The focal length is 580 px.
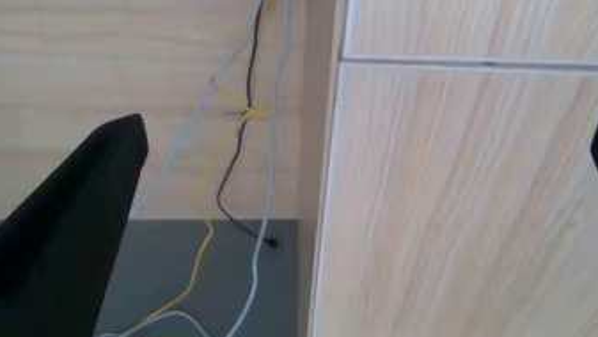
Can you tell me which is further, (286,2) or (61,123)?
(61,123)

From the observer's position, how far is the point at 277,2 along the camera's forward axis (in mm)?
868

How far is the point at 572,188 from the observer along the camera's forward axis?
17.81 inches

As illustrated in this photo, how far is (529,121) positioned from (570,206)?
0.108 meters

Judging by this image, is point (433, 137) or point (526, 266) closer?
point (433, 137)

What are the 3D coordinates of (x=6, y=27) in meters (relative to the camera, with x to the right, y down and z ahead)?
(-0.434, -0.209, 0.930)

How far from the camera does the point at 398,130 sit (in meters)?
0.412

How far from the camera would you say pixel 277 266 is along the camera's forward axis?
3.868ft

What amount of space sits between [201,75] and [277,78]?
0.402 feet

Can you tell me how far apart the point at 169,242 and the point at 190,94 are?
1.131ft

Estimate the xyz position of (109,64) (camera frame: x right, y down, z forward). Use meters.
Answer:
(-0.296, -0.161, 0.973)

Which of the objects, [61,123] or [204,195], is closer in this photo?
[61,123]

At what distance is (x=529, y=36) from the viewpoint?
355 mm

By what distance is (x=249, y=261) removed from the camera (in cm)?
118.6

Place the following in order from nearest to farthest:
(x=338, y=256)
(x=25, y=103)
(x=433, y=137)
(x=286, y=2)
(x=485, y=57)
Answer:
(x=485, y=57)
(x=433, y=137)
(x=338, y=256)
(x=286, y=2)
(x=25, y=103)

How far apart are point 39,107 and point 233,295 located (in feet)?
1.553

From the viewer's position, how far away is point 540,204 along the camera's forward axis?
468mm

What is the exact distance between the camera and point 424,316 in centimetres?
60.2

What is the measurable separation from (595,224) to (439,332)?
21.1cm

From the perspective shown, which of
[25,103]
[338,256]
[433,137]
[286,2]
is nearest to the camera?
[433,137]

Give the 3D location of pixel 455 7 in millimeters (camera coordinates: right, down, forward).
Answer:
(90, -91, 342)

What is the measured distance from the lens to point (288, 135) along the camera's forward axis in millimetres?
1073

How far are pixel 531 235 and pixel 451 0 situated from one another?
24.4 cm
